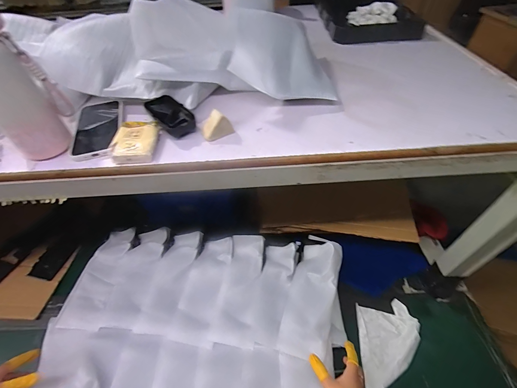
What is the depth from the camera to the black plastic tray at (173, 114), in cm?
42.8
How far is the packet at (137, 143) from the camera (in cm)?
38.7
